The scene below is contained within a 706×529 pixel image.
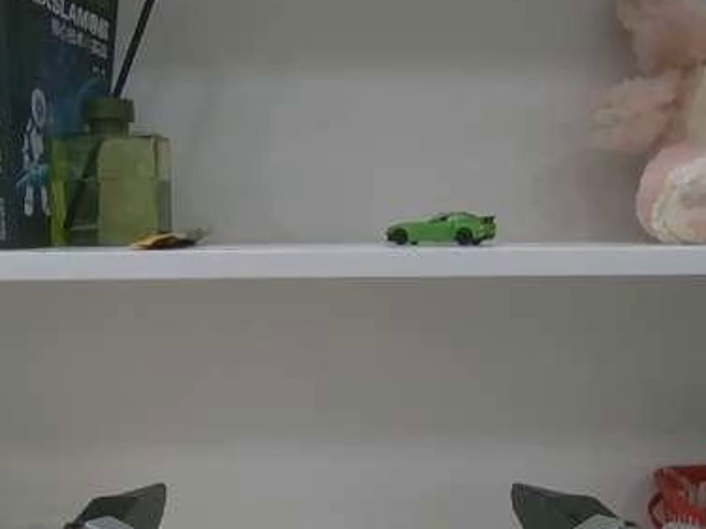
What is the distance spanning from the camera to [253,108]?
71.1 cm

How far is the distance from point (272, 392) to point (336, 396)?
0.06 m

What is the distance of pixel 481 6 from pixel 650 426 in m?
0.45

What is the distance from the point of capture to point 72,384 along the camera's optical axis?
0.71 m

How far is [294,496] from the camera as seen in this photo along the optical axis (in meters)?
0.73

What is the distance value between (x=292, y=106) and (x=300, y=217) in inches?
4.11

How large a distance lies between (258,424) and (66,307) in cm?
22.1

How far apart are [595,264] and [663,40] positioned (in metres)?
0.27

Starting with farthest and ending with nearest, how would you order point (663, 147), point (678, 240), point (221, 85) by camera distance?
1. point (221, 85)
2. point (663, 147)
3. point (678, 240)

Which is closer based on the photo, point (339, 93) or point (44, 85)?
point (44, 85)

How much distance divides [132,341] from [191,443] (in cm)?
11.7

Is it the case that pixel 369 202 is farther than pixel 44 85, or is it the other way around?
pixel 369 202

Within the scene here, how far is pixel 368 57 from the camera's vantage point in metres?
0.72

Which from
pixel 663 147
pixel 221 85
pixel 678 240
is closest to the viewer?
pixel 678 240

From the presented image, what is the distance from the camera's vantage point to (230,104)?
0.71 meters

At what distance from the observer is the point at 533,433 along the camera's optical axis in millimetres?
751

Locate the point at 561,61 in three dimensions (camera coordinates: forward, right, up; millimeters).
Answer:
(731, 196, 190)

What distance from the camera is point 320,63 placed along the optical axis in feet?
2.34

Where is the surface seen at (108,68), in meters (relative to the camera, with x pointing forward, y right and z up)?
(0.687, -0.227, 0.181)

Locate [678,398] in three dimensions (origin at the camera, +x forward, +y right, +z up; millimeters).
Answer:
(761, 329, -136)

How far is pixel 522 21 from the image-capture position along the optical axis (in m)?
0.72

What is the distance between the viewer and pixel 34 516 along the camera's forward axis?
71.1 centimetres

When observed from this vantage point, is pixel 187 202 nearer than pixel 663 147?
No
